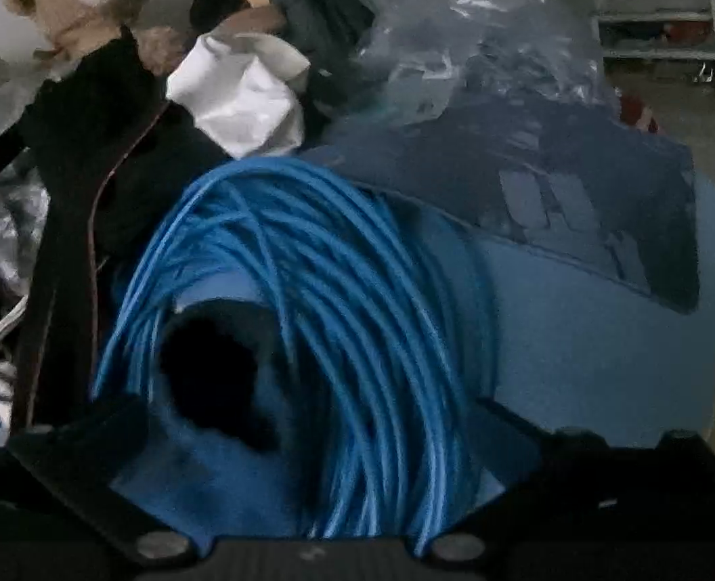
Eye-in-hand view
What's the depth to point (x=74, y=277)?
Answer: Point (x=74, y=277) sits about 31.9 cm away.
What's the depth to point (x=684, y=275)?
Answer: Point (x=684, y=275) sits about 24.4 cm away.
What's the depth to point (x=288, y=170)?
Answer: Point (x=288, y=170) sits about 24.7 cm away.
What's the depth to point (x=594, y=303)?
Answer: Point (x=594, y=303) sits about 23.4 cm away.
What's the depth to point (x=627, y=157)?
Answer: Point (x=627, y=157) sits about 30.7 cm away.
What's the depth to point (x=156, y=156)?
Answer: Point (x=156, y=156) sits about 32.5 cm away.
